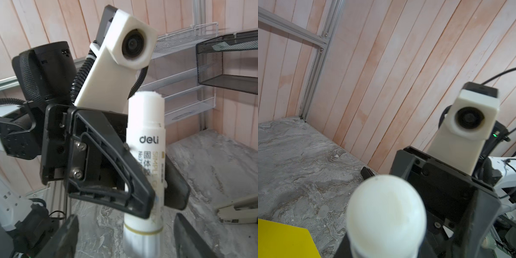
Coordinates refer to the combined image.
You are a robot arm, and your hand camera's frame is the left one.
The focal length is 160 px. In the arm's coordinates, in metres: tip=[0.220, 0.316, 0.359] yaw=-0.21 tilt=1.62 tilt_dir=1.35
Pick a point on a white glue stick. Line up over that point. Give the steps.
White glue stick: pixel (145, 127)
Going straight down, the gripper lands at: (124, 226)
Error right in the image ≈ 0.023 m
Error up in the image ≈ 0.021 m
Image right, in the arm's axes = (cos(yaw), sin(yaw)) = (cos(-0.21), sin(-0.21)) = (0.978, -0.208)
Image up, in the arm's axes = (-sin(yaw), cos(yaw)) = (0.208, 0.978)
Move = error right × image right + error up × image up = 0.023 × (0.978, -0.208) + 0.021 × (0.208, 0.978) = (0.027, 0.016) m
New position = tip + move = (0.220, 0.316) + (0.027, 0.016) = (0.247, 0.332) m
Distance to move = √(0.027² + 0.016²) = 0.031 m
Lined up before moving (within 0.02 m)? 0.031 ≥ 0.02, so no
